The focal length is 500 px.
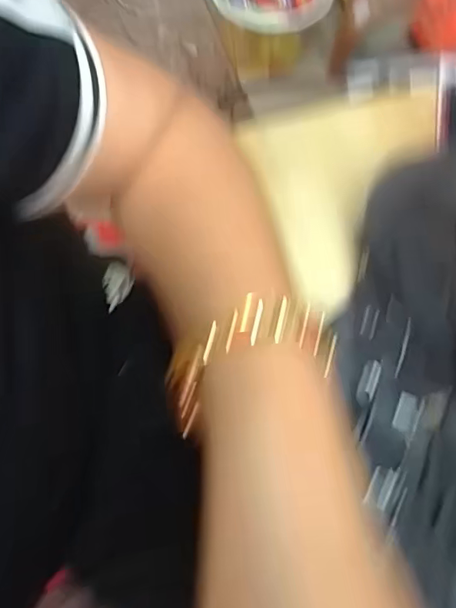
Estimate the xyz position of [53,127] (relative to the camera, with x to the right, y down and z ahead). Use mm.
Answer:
(-65, -66, 173)

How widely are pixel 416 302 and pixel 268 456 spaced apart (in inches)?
8.23

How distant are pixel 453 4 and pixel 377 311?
0.50 metres

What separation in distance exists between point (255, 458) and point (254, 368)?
0.077 feet

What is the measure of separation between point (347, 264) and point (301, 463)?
23.7 cm

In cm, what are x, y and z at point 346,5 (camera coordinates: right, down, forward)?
(16.2, -40.1, 59.3)

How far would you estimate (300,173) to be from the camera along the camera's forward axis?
0.40m

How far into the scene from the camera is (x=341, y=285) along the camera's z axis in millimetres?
365

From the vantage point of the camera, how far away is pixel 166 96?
0.787 ft

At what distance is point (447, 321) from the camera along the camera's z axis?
0.32m

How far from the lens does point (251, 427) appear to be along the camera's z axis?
0.16 m

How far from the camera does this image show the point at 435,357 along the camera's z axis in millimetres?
322

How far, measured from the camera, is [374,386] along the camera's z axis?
337 mm

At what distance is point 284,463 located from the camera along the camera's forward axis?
0.15m

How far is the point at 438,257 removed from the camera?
0.32 meters

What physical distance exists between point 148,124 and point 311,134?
0.21 metres

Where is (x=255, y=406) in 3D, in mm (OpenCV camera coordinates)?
(8, 26, 157)

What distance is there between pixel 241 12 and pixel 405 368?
42.1cm
